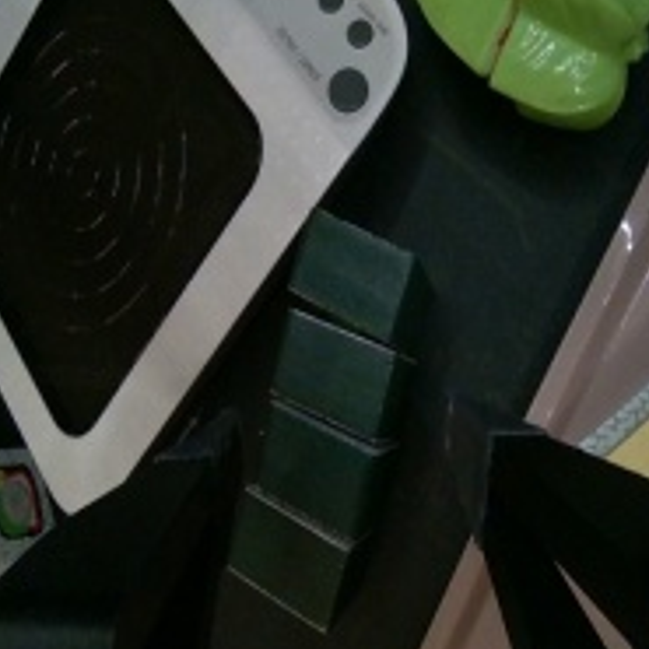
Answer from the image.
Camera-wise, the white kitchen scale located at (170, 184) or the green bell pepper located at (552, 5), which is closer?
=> The green bell pepper.
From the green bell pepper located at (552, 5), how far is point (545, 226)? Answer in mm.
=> About 54 mm.
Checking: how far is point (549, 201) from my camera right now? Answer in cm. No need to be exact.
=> About 19 cm.
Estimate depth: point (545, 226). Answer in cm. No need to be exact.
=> About 19 cm.
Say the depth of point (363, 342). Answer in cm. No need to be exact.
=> About 17 cm.
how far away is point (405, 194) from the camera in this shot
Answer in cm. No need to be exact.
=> About 21 cm.
